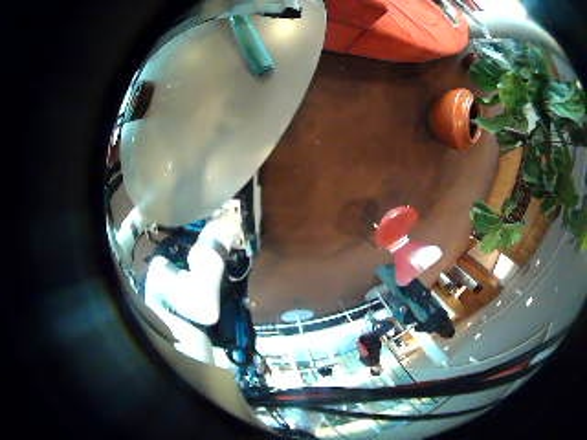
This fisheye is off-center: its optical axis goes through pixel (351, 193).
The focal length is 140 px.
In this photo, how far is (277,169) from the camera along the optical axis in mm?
959

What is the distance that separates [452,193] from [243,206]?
293.4cm

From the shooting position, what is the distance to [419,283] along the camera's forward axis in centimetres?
176.9

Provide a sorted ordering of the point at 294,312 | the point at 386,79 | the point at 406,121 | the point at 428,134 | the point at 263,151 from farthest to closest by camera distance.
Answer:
the point at 294,312
the point at 428,134
the point at 406,121
the point at 386,79
the point at 263,151

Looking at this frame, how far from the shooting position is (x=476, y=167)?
236.0 centimetres

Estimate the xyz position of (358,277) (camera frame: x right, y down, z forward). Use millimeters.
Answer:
(100, 1352, 2002)

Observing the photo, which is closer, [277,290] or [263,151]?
[263,151]

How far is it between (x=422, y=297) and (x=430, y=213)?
1.345 metres

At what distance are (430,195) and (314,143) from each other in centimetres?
175.4

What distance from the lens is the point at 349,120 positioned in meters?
1.029

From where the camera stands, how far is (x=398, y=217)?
1132 millimetres

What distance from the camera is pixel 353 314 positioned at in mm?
2420

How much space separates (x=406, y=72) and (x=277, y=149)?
4.538 feet

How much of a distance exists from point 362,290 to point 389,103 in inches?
114.68

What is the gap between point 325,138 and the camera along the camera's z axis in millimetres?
1018

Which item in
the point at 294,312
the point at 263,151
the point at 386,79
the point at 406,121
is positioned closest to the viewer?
the point at 263,151

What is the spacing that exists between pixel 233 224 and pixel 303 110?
0.879 m

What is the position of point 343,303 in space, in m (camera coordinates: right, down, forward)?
(-0.166, 2.160, 2.255)

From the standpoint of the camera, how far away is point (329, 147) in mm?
1059

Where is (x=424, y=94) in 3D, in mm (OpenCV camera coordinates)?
(787, -1083, 1178)

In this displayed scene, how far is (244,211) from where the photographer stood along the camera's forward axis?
671 millimetres

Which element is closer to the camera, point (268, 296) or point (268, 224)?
point (268, 224)
